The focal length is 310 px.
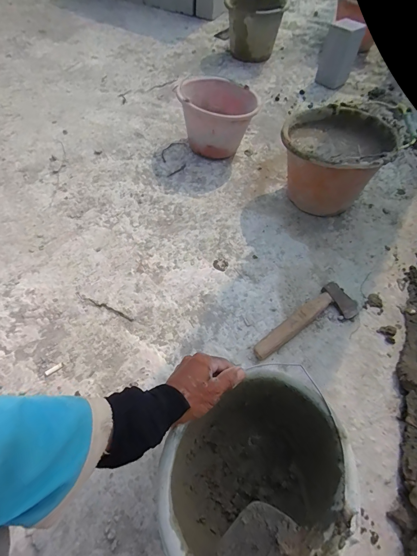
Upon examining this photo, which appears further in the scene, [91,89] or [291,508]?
[91,89]

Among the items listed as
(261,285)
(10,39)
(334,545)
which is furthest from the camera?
(10,39)

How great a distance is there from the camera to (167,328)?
67.3cm

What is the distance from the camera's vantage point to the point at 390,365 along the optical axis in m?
0.643

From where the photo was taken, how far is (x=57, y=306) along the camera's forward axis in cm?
68.6

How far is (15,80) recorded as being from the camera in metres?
1.187

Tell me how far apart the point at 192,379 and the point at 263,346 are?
0.900 feet

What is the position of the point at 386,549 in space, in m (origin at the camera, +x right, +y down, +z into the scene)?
(0.273, 0.416, 0.477)

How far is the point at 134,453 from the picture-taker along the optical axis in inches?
13.87

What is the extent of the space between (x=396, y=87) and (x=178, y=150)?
1.007m

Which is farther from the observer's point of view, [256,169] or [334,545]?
[256,169]

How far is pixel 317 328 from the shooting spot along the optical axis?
68.3 centimetres

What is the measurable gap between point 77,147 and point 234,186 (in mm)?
519

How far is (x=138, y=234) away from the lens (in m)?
0.808

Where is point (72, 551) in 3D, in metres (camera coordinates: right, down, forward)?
(-0.201, 0.405, 0.462)

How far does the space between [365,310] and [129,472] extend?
23.08 inches

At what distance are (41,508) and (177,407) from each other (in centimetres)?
15.5

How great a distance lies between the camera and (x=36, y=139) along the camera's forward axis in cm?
100.0

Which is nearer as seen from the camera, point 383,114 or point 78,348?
point 78,348

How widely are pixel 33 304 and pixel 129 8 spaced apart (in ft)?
5.742

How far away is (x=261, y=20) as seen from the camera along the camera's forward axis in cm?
124.8

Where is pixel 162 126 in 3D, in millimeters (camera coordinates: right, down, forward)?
(-159, -525, 1083)

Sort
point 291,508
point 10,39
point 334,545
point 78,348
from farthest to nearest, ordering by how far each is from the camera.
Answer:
point 10,39
point 78,348
point 291,508
point 334,545
